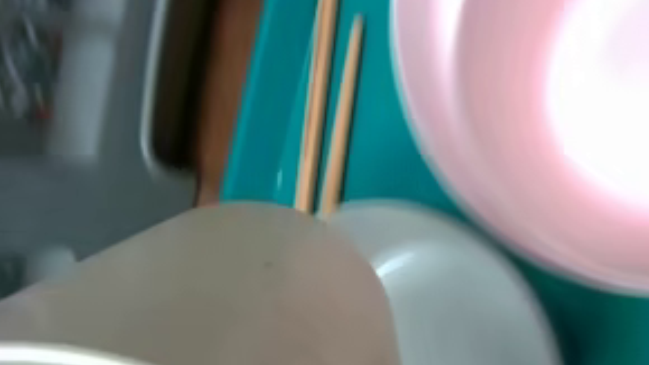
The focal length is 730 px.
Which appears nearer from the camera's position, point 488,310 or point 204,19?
point 488,310

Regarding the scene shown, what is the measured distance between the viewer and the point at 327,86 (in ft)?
0.99

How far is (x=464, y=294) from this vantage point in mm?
249

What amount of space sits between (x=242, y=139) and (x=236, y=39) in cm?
4.9

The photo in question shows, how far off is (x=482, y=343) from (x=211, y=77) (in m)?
0.17

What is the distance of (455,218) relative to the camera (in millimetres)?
270

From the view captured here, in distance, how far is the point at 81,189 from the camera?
0.30 metres

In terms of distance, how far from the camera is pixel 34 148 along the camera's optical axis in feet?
0.94

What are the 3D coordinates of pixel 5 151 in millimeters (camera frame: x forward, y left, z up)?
(279, 113, 10)

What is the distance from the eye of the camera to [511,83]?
251 millimetres

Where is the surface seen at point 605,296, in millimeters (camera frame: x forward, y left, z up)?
(235, -96, -39)

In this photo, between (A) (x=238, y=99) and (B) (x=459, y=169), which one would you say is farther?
(A) (x=238, y=99)

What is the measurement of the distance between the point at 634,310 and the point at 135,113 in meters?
0.21

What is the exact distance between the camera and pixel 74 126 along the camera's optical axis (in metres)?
0.30

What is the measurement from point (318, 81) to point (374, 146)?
35mm

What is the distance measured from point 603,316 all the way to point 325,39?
0.502 ft

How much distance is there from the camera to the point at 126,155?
316 millimetres

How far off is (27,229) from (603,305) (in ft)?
0.70

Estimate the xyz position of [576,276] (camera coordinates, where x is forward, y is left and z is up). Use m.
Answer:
(0.241, -0.087, -0.032)

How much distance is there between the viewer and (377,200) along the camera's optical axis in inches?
11.34
